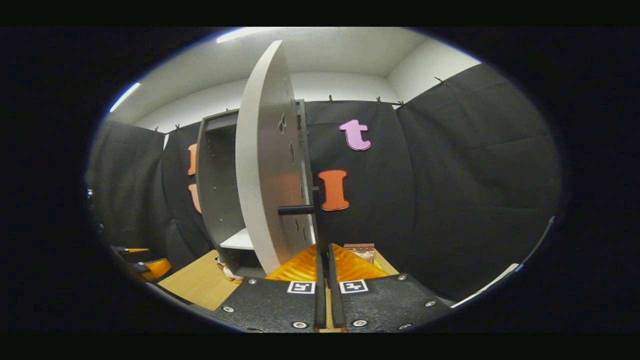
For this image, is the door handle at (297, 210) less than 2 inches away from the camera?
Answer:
No
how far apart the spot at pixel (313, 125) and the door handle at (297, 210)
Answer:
24 inches
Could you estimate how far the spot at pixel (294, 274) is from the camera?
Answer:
3 inches
